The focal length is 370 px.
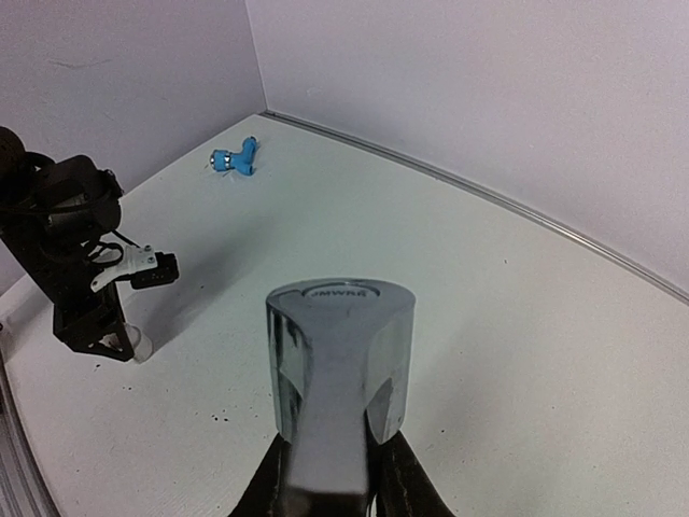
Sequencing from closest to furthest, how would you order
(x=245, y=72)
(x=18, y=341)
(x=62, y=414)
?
(x=62, y=414), (x=18, y=341), (x=245, y=72)

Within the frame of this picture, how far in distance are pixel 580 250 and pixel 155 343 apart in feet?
1.91

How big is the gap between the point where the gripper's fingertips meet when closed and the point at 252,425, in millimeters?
286

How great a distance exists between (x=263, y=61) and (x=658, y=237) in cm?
83.0

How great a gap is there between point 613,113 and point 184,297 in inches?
23.78

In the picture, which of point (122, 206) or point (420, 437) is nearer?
point (420, 437)

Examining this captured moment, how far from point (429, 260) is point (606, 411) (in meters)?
0.29

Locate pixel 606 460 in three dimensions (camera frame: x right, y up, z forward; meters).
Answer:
(0.270, -0.201, 0.265)

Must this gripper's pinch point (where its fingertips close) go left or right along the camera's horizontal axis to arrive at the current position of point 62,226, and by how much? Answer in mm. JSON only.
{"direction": "left", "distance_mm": 229}

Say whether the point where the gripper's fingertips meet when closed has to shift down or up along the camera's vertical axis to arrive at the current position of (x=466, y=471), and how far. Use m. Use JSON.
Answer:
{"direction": "down", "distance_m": 0.144}

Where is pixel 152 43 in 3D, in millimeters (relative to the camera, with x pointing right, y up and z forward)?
(-346, 404, 556)

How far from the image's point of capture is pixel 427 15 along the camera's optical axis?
443 millimetres

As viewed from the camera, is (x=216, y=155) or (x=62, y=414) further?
(x=216, y=155)

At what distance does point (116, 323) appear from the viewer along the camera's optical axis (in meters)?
0.33

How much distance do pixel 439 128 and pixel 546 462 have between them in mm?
499

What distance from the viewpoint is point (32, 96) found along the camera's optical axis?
0.43 metres

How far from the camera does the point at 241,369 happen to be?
38.5cm

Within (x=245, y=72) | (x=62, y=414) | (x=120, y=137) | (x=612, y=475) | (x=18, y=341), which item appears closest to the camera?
(x=612, y=475)

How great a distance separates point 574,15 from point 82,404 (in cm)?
75.6

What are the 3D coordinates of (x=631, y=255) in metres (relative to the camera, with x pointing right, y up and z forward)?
(0.445, 0.005, 0.439)

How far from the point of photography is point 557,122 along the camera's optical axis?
16.42 inches

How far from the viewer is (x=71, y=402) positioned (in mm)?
361

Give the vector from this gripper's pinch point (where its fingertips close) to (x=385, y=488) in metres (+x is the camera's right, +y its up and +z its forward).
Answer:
(0.008, 0.005, -0.029)

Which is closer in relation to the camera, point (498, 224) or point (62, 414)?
point (62, 414)

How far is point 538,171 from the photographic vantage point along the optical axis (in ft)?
1.59

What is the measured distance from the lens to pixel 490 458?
0.965ft

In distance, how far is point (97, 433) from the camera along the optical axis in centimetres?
33.4
